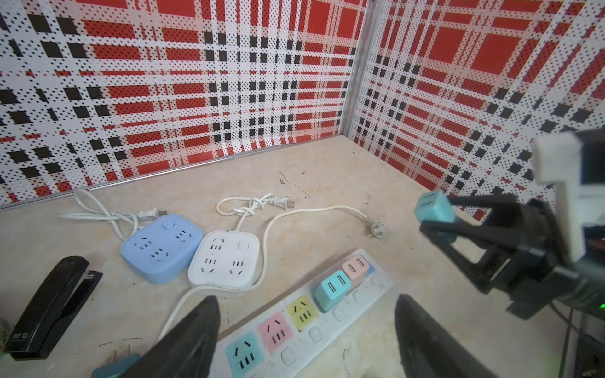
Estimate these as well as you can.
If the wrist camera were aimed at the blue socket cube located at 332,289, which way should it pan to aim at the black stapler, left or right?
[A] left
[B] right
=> [A]
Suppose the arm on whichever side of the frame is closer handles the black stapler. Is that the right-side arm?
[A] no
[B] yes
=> [A]
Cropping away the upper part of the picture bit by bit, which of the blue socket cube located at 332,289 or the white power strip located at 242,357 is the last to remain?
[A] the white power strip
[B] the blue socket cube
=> [A]
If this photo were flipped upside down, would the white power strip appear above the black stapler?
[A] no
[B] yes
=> [B]
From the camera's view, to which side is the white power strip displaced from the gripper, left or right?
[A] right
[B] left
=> [B]
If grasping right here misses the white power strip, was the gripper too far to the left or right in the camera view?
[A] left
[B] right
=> [B]
